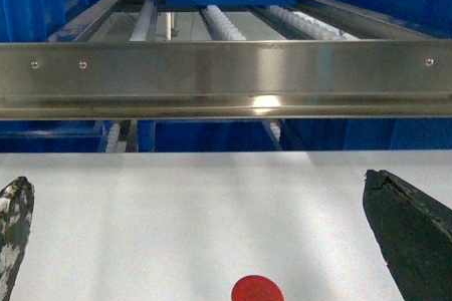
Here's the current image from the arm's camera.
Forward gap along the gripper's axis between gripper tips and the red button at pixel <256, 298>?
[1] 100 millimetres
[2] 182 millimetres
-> 1
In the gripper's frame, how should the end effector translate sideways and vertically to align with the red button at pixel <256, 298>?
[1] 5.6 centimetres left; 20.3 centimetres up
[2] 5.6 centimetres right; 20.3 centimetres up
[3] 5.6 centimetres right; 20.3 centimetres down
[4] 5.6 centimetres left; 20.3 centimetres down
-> 3
